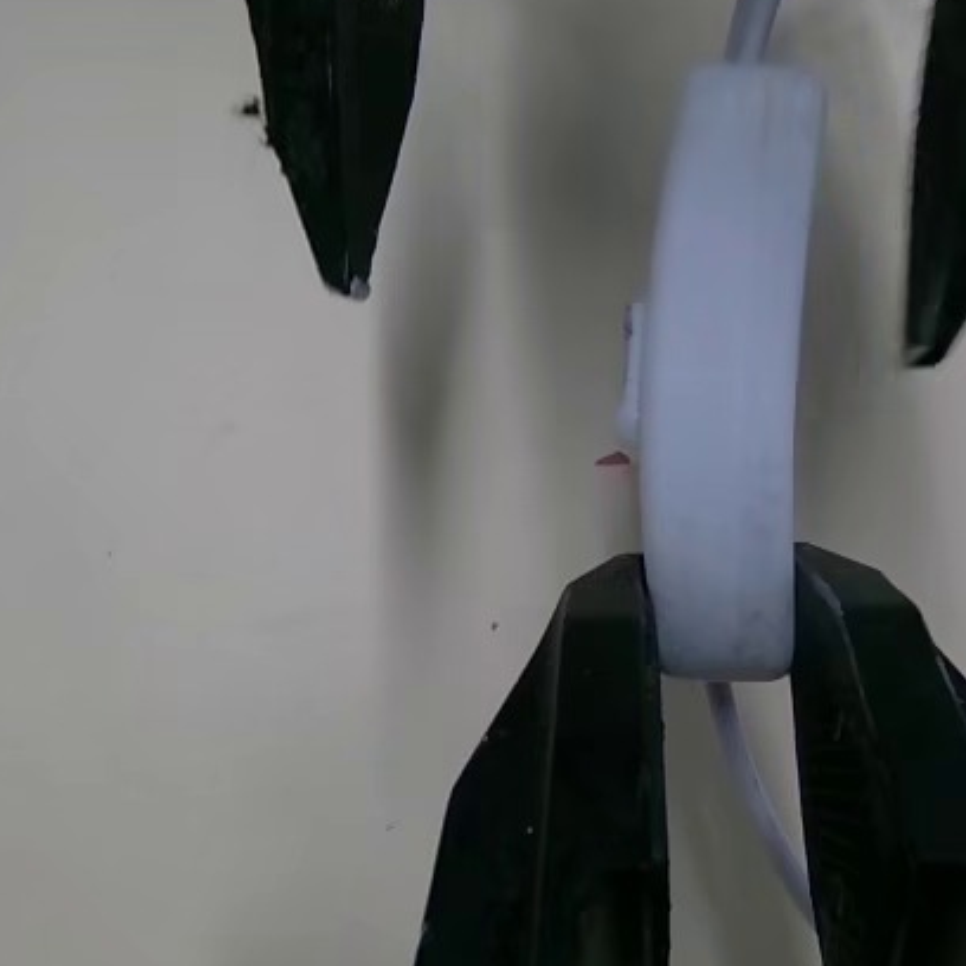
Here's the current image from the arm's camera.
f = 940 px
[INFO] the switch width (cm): 1.3
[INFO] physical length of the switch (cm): 5.4
